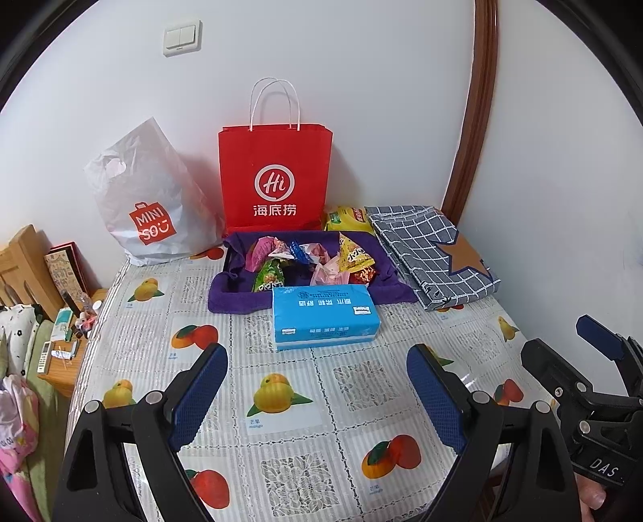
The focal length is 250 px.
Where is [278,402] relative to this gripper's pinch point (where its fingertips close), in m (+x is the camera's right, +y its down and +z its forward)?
(-0.051, 0.130, 0.168)

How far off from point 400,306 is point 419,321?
0.160 feet

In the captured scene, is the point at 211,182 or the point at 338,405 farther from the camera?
the point at 211,182

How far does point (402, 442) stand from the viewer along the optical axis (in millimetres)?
260

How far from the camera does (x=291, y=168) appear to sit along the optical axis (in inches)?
18.68

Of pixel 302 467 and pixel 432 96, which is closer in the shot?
pixel 302 467

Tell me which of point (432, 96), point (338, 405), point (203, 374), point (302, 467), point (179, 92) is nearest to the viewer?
point (203, 374)

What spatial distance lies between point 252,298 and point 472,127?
76.7 cm

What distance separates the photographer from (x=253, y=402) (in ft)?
0.97

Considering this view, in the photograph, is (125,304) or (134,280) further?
(134,280)

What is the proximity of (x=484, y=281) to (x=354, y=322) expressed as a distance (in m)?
0.38

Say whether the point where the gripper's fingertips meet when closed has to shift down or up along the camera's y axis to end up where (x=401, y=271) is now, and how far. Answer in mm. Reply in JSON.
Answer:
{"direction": "up", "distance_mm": 52}

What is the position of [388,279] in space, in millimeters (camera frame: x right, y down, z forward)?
(143, 0, 481)

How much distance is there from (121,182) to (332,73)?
0.51 metres

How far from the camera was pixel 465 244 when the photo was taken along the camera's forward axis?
58.6cm

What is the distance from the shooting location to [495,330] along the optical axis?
0.41 metres

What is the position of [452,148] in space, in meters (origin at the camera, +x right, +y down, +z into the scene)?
(0.427, -0.412, 0.615)

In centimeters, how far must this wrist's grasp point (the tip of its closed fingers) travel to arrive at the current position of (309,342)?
23.8

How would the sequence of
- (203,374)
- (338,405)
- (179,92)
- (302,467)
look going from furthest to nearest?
1. (179,92)
2. (338,405)
3. (302,467)
4. (203,374)

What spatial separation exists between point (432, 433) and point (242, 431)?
25.6cm

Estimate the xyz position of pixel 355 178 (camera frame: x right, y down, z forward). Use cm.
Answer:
(10.8, -27.8, 63.9)

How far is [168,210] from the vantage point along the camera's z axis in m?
0.42

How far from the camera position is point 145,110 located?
1.213ft

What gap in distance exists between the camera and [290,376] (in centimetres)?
33.3

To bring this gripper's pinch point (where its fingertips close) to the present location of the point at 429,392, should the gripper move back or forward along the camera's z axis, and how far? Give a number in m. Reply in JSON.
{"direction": "back", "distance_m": 0.045}

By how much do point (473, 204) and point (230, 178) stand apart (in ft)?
2.34

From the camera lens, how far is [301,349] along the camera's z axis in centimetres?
37.1
